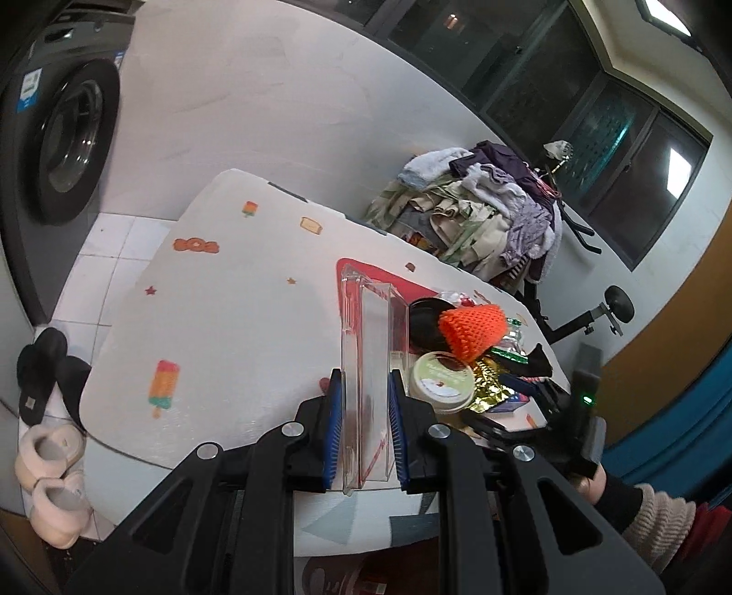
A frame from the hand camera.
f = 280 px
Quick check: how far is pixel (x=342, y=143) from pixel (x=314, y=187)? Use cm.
23.4 centimetres or so.
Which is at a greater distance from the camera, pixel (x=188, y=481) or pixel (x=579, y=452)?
It would be pixel (x=579, y=452).
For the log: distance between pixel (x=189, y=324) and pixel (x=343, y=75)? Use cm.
My estimate is 104.3 centimetres.
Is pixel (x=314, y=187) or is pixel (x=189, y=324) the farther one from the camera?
That's pixel (x=314, y=187).
